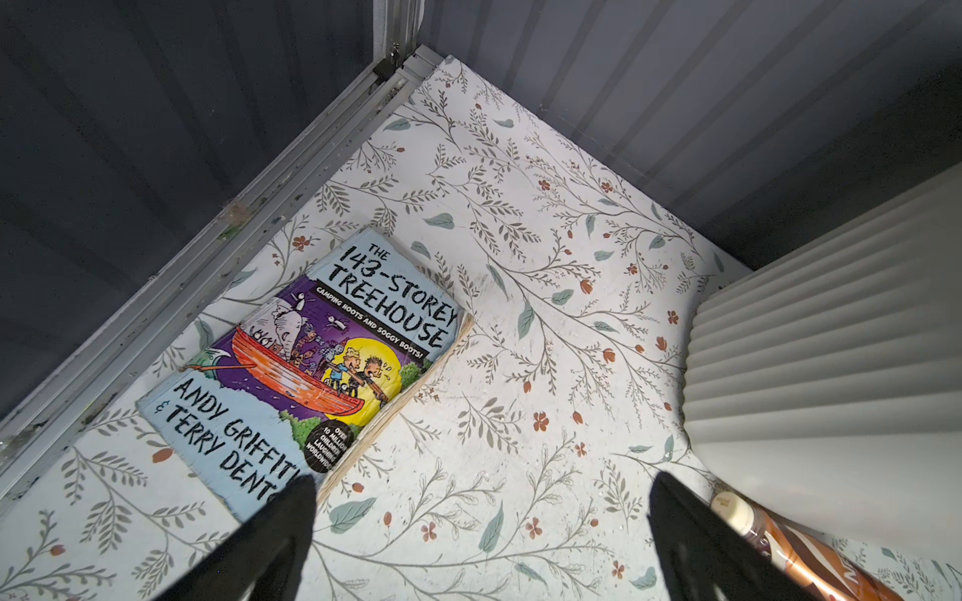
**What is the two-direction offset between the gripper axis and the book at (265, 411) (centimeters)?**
14.4 cm left, 7.8 cm down

